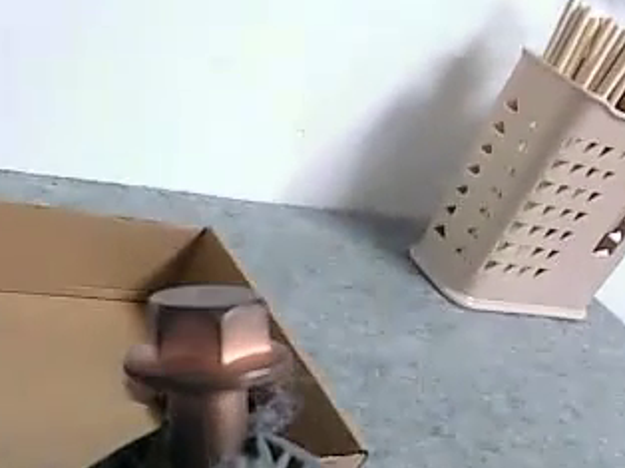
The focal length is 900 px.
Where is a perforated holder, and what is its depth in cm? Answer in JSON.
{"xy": [562, 182], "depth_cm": 56.4}
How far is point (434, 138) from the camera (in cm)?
65.7
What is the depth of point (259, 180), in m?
0.606
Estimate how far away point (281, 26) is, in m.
0.535
